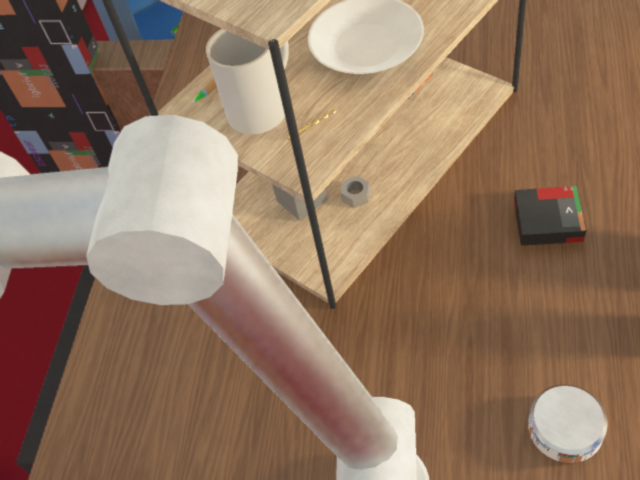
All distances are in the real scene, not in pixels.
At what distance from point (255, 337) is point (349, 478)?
274 millimetres

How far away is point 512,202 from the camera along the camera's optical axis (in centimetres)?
114.3

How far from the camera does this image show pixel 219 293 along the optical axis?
0.519 meters

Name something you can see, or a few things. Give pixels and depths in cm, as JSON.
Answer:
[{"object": "plate", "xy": [365, 35], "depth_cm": 103.0}, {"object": "nut", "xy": [352, 186], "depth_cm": 117.0}]

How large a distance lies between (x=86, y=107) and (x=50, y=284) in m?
0.662

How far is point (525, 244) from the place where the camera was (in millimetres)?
1095

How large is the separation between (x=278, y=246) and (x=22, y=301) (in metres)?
1.434

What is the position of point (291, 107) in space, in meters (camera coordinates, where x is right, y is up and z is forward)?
(-0.027, 0.127, 0.774)

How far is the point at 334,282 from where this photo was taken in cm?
109.0

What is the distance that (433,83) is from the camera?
128.3 cm

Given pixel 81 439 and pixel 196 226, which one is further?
pixel 81 439

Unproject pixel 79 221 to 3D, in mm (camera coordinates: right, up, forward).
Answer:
(-145, 11, 484)

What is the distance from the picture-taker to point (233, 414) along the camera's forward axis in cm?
100.9

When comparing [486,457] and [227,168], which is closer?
[227,168]

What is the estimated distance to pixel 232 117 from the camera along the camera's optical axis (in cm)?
94.8

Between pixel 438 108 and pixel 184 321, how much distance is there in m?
0.509

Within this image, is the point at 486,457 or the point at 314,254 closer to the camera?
the point at 486,457

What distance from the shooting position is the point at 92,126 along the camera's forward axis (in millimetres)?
1959
